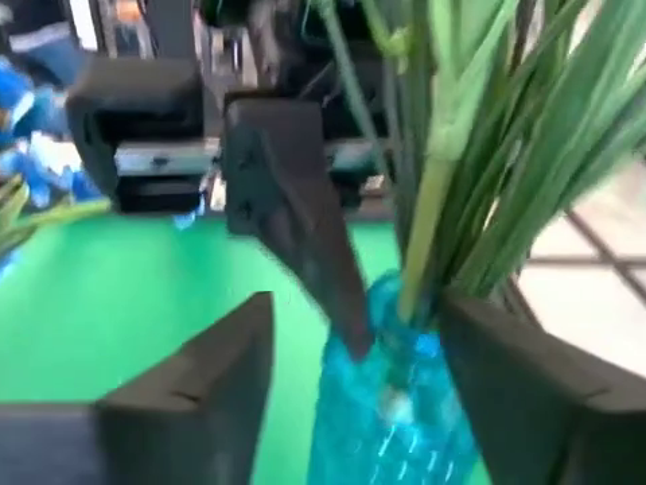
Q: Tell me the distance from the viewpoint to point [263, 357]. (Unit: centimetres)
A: I'd estimate 9.0 centimetres.
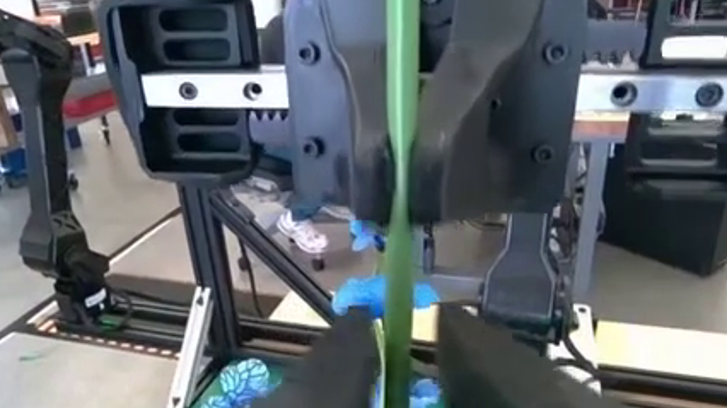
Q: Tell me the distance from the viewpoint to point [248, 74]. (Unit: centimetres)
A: I'd estimate 15.8 centimetres.
